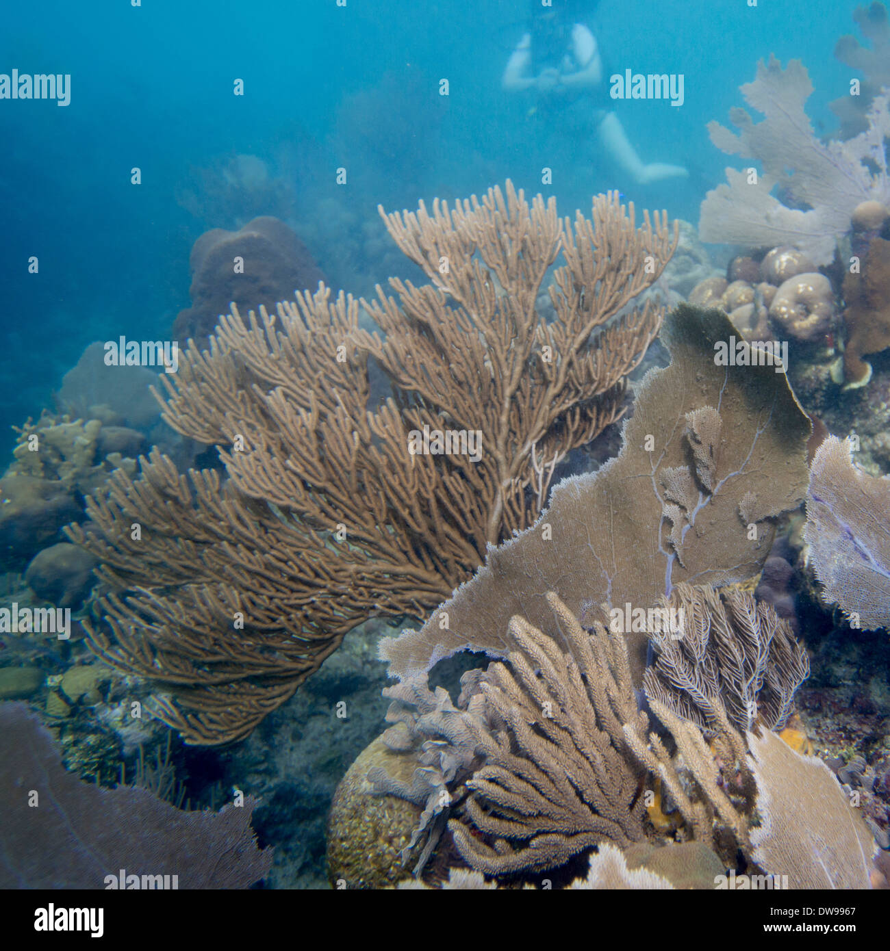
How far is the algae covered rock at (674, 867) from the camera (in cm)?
158.2
